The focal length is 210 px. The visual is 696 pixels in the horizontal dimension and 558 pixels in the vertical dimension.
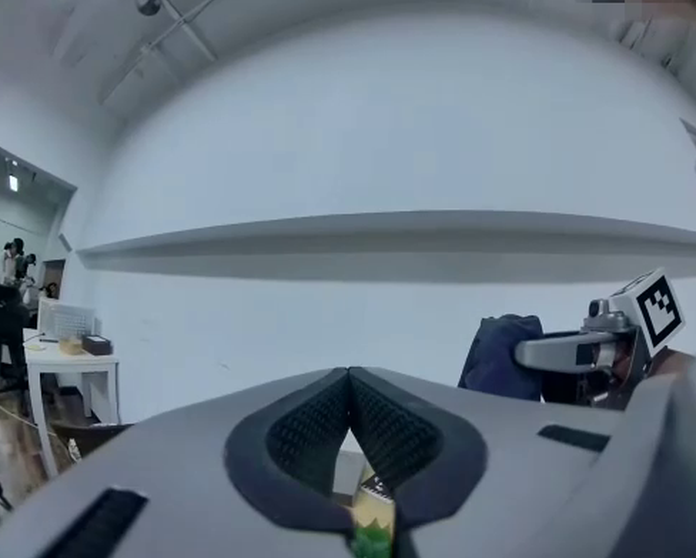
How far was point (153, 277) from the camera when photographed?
0.91 metres

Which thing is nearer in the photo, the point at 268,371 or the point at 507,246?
the point at 507,246

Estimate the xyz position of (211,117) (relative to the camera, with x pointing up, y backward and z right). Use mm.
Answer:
(796, -798, -680)

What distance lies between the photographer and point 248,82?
0.79 m

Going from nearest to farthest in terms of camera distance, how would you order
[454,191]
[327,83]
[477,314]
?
[454,191] < [477,314] < [327,83]

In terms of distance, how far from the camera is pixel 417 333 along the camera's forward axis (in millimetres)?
591

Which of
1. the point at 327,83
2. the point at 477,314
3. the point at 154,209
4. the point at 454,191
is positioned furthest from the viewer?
the point at 154,209

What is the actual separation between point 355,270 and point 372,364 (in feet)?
0.94

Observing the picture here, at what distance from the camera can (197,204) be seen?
67.7 cm

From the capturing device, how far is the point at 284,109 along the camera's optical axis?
0.67m

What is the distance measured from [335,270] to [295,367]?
0.34 metres

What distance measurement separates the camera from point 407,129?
20.79 inches

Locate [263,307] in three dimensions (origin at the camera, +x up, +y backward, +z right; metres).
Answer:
(-0.101, -0.717, -0.294)

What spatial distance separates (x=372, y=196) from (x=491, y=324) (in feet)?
1.34

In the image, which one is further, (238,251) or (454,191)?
(238,251)

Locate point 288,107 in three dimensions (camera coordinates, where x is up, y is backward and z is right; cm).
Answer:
(64.9, -66.2, -22.5)

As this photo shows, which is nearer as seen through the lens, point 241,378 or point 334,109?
point 334,109

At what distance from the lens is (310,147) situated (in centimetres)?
59.2

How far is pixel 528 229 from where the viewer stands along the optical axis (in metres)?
0.51

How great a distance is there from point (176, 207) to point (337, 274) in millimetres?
729

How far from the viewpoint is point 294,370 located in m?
0.66

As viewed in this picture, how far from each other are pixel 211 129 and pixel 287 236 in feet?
2.31

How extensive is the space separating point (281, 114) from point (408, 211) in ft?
2.06
